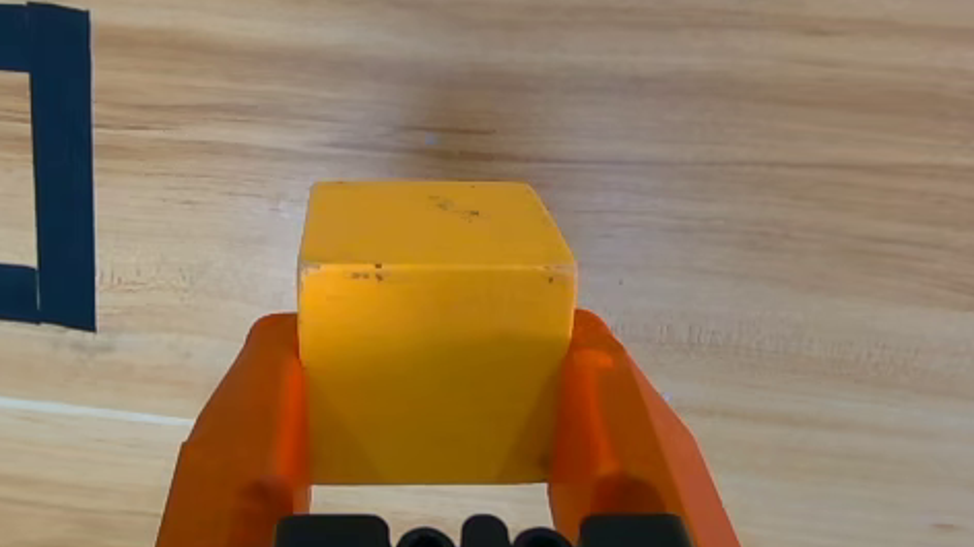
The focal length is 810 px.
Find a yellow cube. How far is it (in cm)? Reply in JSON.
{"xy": [436, 285], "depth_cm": 12.0}
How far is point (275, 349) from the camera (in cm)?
12.8
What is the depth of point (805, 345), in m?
0.248
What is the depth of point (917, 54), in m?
0.223
